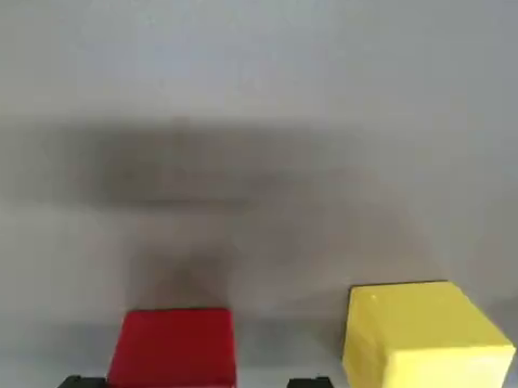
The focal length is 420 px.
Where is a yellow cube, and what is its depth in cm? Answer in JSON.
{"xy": [425, 360], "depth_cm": 15.3}
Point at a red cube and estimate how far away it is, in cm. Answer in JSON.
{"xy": [172, 375], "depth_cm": 15.2}
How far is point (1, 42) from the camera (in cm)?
14.2
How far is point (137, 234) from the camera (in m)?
0.18
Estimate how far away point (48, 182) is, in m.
0.17
